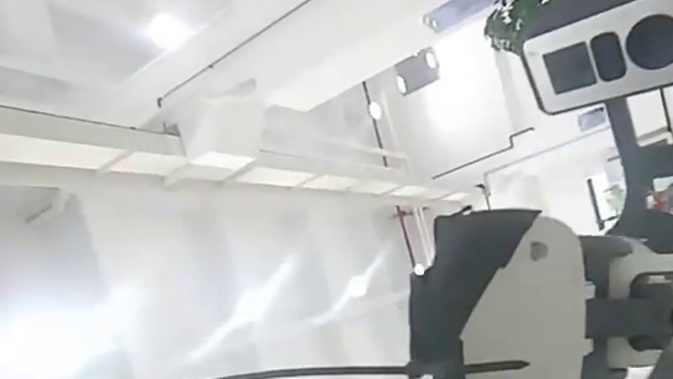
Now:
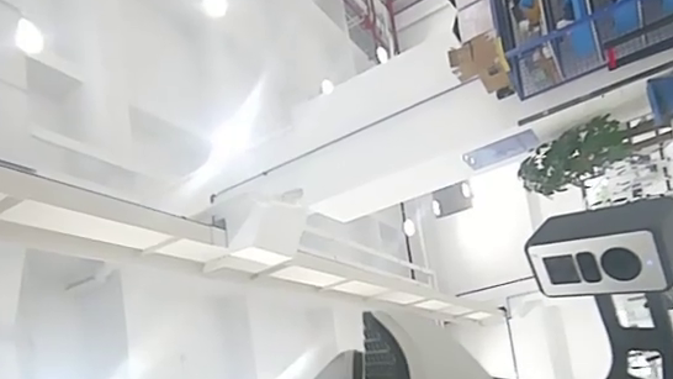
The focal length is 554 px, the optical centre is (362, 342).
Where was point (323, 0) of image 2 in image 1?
out of view
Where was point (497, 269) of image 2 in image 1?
[471, 145]
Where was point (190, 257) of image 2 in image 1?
[148, 171]
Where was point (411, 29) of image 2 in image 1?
out of view
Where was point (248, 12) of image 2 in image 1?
out of view
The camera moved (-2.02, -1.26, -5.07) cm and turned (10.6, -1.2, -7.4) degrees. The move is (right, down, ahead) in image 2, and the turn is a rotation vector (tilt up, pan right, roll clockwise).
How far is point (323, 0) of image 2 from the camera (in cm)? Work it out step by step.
Match in image 1: out of view, so can't triangulate
Estimated depth ≈ 673.4 cm
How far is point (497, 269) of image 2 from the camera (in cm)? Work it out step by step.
Match in image 1: (471, 145)
Lens distortion: small
Without the rotation = (471, 145) rotated by (-10.6, 1.2, 7.4) degrees = (495, 269)
Parallax in x = 495 - 497 = -2 px, too small to triangulate
Estimated depth ≈ 740.0 cm
